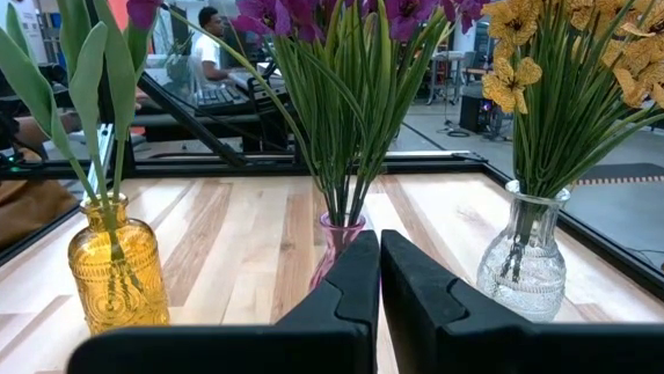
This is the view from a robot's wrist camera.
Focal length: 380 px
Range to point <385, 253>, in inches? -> 3.5 inches
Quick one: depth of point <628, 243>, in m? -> 2.317 meters
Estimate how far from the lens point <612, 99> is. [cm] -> 25.2 centimeters
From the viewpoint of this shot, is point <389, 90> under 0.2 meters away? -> no
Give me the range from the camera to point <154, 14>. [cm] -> 25.3 centimeters
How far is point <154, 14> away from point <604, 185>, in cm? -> 398.2 centimeters
